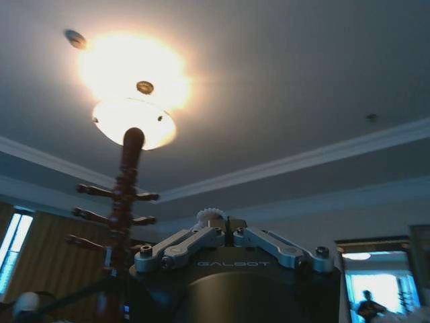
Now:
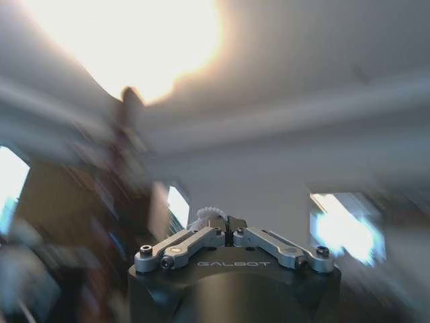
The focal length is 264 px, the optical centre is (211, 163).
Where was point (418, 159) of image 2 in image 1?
out of view
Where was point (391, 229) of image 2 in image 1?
out of view
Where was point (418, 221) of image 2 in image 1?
out of view
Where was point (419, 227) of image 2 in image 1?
out of view
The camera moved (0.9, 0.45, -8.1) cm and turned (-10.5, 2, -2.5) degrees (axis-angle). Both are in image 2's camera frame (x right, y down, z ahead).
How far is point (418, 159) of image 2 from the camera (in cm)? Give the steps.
In image 1: out of view, so can't triangulate
Depth by eye ≈ 224.3 cm
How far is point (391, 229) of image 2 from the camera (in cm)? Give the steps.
In image 1: out of view, so can't triangulate
Depth by eye ≈ 234.3 cm
